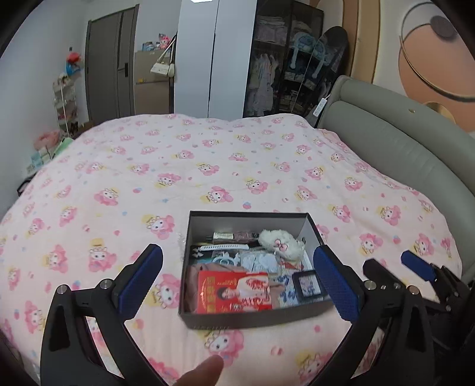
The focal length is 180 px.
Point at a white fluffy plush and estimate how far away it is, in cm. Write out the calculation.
Location: (280, 240)
Edge pixels: (276, 254), (288, 232)
Size in the image = √((288 − 276)² + (254 − 232)²) = 25 px
Real size ≈ 5.7 cm
Depth = focal length × real size / size in the image = 180 × 5.7 / 25 = 41.0 cm
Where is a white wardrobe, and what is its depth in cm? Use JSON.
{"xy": [214, 59], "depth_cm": 146.2}
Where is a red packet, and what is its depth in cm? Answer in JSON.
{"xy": [232, 292], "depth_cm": 30.5}
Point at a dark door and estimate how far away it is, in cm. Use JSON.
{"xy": [110, 65], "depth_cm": 154.4}
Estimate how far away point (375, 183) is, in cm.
58.5
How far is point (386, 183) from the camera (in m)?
0.58
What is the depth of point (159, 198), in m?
0.55
